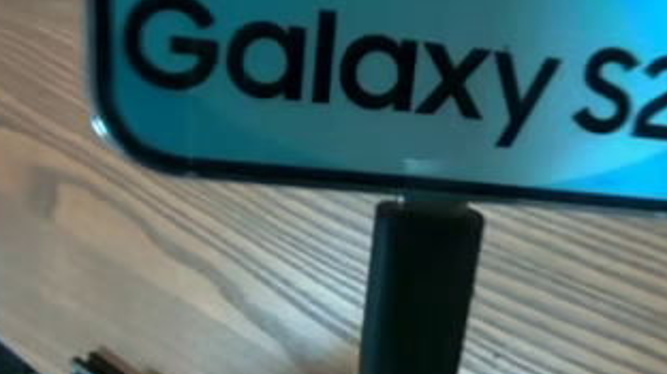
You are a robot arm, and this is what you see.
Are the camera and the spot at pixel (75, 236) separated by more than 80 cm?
no
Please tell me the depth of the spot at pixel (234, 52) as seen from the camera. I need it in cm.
6.7 cm
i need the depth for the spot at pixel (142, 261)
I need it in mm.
493 mm
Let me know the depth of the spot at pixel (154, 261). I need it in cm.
48.3 cm
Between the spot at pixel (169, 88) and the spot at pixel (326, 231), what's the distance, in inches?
12.2 in
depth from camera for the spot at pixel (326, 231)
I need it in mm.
377 mm
